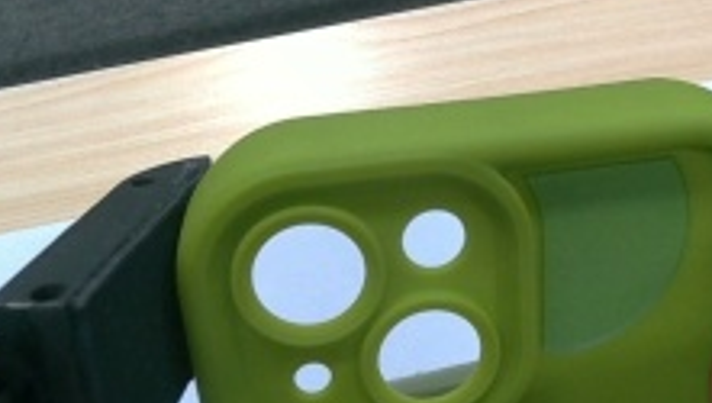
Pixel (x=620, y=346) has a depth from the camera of 88 millimetres.
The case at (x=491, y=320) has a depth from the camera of 86 millimetres.
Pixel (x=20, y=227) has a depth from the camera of 275 millimetres.
